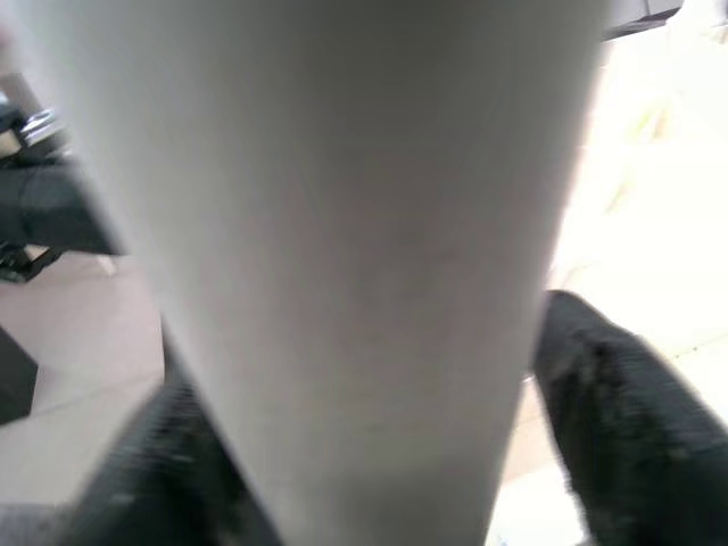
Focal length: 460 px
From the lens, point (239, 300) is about 5 cm away.
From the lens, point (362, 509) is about 6 cm away.
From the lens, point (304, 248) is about 5 cm away.
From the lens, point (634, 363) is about 6 cm away.
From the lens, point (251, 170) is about 4 cm away.
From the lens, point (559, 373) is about 7 cm away.
